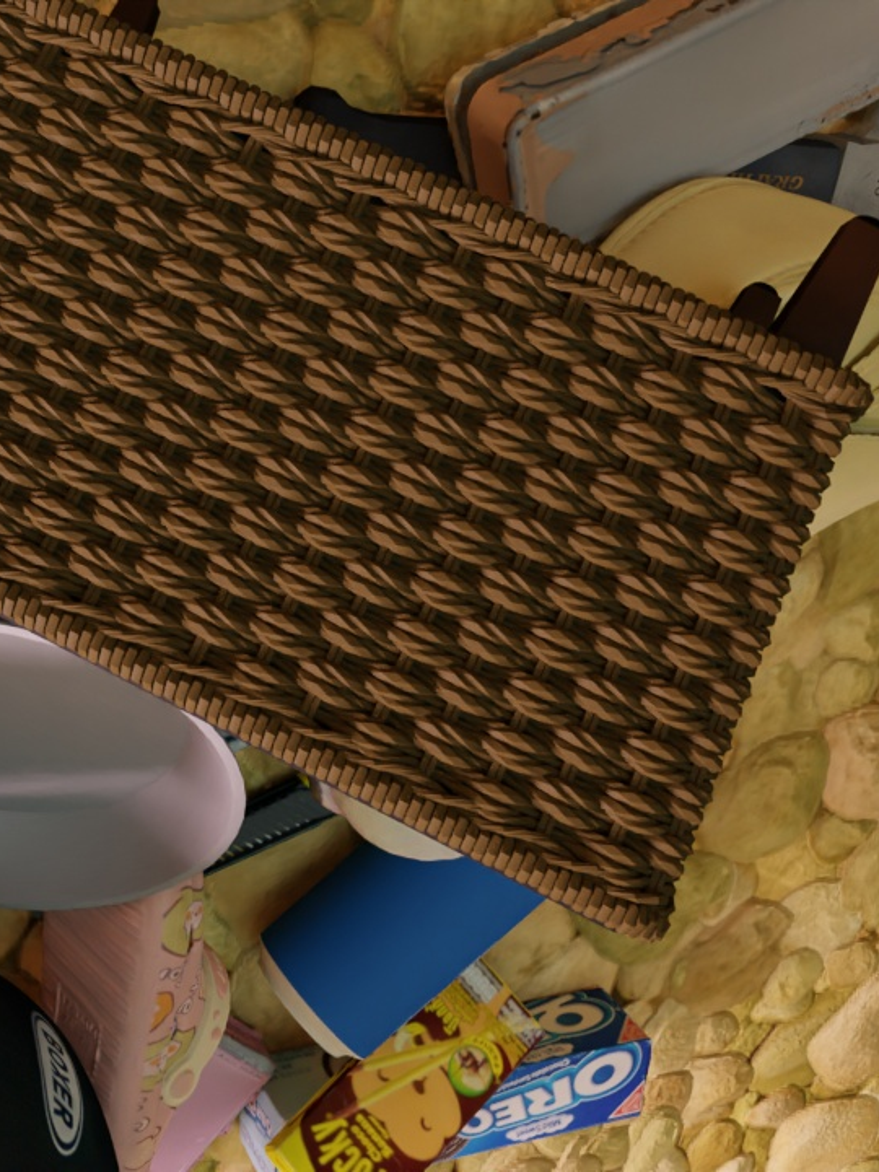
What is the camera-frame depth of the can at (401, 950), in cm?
73.9
